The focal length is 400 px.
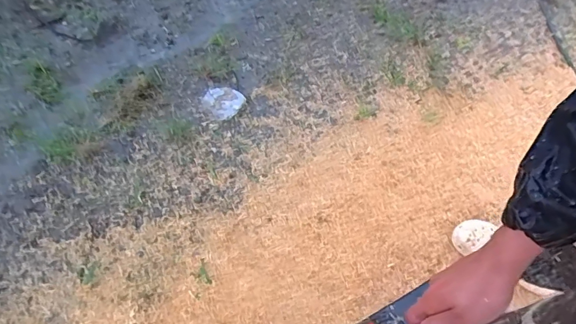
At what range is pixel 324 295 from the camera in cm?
102.8

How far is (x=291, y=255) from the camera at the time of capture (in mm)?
1092

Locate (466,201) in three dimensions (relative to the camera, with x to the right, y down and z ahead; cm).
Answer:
(52.1, 11.5, 117.0)

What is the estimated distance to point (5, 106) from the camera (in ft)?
4.279

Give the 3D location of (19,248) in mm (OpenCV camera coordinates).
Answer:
(-708, 227, 1058)

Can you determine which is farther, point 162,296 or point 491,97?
point 491,97

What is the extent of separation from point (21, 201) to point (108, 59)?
587 mm

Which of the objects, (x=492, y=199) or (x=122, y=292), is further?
(x=492, y=199)

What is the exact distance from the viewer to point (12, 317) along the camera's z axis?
0.976 meters

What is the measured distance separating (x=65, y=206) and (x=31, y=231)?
101 millimetres

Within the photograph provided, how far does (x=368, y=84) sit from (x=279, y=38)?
16.05 inches

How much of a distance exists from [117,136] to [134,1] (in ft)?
2.364

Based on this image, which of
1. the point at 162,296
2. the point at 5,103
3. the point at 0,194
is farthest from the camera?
the point at 5,103

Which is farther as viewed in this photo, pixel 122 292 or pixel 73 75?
pixel 73 75

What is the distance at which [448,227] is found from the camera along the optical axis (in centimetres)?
111.9

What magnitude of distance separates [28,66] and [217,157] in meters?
0.761

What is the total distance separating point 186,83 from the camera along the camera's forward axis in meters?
1.420

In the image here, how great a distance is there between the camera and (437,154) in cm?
131.8

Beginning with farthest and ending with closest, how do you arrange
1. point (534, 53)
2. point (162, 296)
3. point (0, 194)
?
point (534, 53)
point (0, 194)
point (162, 296)

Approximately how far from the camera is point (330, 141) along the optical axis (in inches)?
51.86

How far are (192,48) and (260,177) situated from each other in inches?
25.30

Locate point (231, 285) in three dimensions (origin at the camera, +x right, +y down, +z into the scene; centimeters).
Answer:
(-14.6, 32.1, 104.4)

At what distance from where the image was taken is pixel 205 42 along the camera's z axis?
1.564 meters
